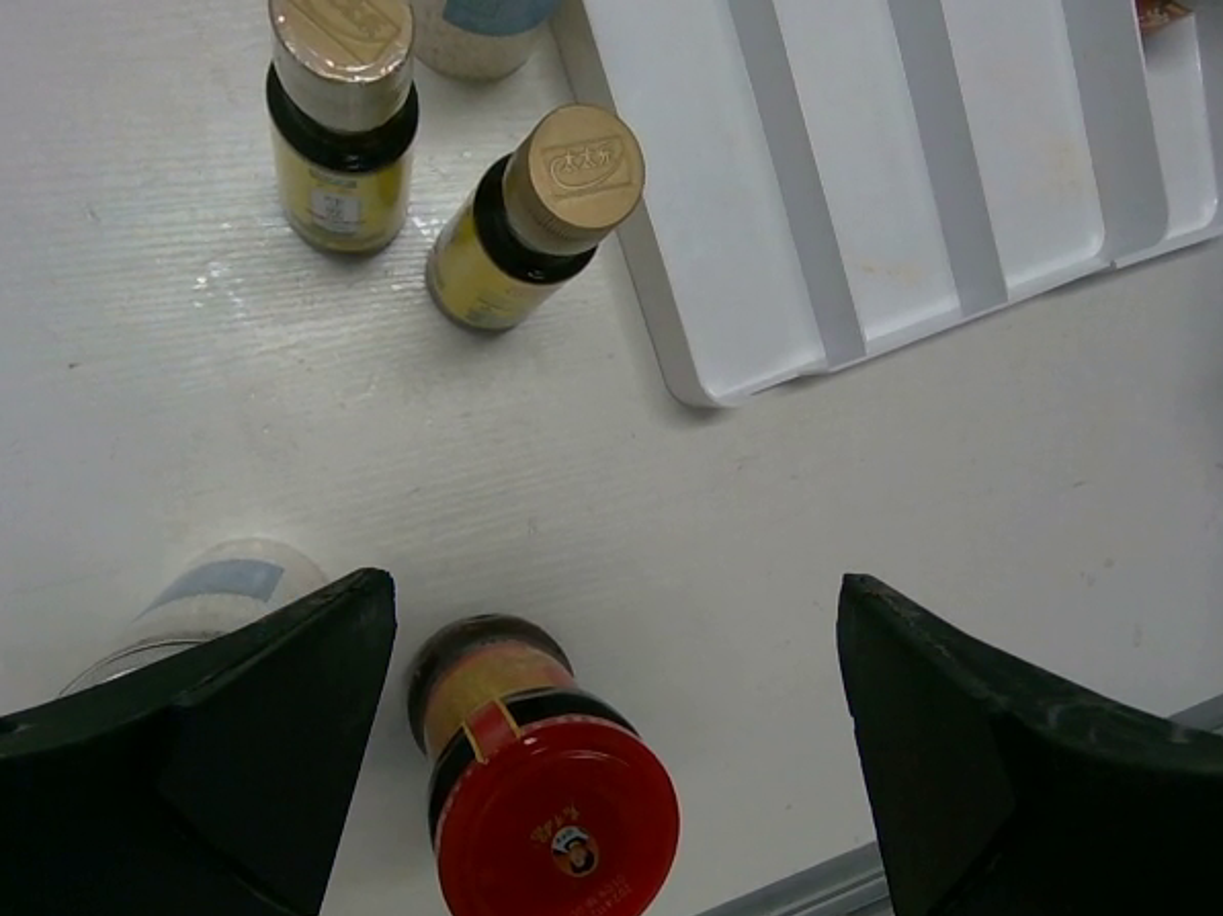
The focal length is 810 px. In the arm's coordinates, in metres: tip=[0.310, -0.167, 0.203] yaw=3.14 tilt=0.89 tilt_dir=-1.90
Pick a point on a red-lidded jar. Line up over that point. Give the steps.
Red-lidded jar: pixel (554, 808)
Spot straight below the gripper: (456, 517)
Gap right in the image ≈ 0.004 m
Gap up in the image ≈ -0.067 m
Image right, in the arm's axes = (cos(yaw), sin(yaw)) = (cos(3.14), sin(3.14)) = (-1.000, 0.002)
Image up, in the arm's axes = (-sin(yaw), cos(yaw)) = (-0.002, -1.000)
Move = gap right × image right + gap up × image up = 0.004 × (-1.000, 0.002) + (-0.067) × (-0.002, -1.000) = (-0.004, 0.067) m
New position = tip + move = (0.310, -0.167) + (-0.004, 0.067) = (0.306, -0.100) m
Distance to move = √((-0.004)² + 0.067²) = 0.067 m
Already lined up (within 0.02 m)? 0.067 ≥ 0.02, so no
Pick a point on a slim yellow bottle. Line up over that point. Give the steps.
Slim yellow bottle: pixel (343, 101)
Spot straight below the gripper: (456, 517)
Gap right in the image ≈ -0.045 m
Gap up in the image ≈ 0.100 m
Image right, in the arm's axes = (cos(yaw), sin(yaw)) = (cos(3.14), sin(3.14)) = (-1.000, 0.002)
Image up, in the arm's axes = (-sin(yaw), cos(yaw)) = (-0.002, -1.000)
Move = gap right × image right + gap up × image up = -0.045 × (-1.000, 0.002) + 0.100 × (-0.002, -1.000) = (0.045, -0.100) m
New position = tip + move = (0.310, -0.167) + (0.045, -0.100) = (0.355, -0.267) m
Distance to move = √(0.045² + (-0.100)²) = 0.110 m
Already lined up (within 0.02 m)? 0.110 ≥ 0.02, so no
